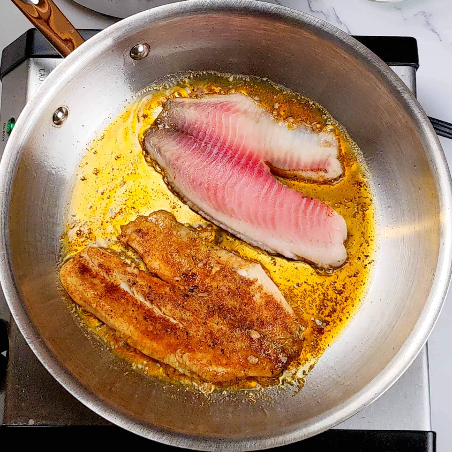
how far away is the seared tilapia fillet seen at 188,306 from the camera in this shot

Roughly 482 millimeters

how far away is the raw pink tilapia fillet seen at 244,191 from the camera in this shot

Roughly 501 millimeters

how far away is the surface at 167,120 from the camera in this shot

Roughly 516 millimeters

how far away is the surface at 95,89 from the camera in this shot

Roughly 500 millimeters

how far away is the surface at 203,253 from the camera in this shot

Roughly 492 millimeters

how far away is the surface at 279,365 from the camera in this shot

Roughly 484 millimeters

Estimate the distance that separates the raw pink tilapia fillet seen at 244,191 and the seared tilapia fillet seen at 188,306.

Roughly 93 millimeters

